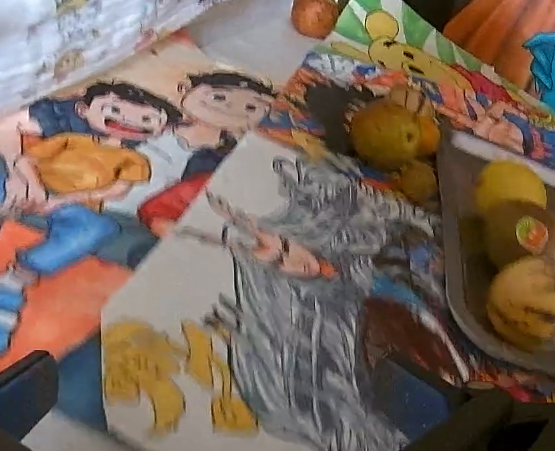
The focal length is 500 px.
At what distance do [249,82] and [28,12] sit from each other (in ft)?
0.84

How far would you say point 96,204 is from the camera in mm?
253

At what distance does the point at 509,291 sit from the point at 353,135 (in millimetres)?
173

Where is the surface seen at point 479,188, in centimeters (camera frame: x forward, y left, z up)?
(34.9, -15.3, 2.8)

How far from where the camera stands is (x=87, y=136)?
0.30 m

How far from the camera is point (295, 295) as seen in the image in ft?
0.79

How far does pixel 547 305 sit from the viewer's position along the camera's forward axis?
230 mm

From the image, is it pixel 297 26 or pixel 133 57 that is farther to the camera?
pixel 297 26

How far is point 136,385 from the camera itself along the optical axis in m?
0.17

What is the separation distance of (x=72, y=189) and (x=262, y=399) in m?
0.16

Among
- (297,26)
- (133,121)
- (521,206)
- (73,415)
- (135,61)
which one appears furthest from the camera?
(297,26)

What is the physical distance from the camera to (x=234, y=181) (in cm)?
30.2

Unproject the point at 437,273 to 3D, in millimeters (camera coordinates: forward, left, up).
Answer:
(284, -96, -28)

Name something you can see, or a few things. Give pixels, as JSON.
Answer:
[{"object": "tray", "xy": [465, 280]}]

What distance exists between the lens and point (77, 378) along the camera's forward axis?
0.553 ft

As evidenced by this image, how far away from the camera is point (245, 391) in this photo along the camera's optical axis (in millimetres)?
179

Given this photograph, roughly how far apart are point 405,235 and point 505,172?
102mm

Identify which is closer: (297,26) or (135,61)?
(135,61)
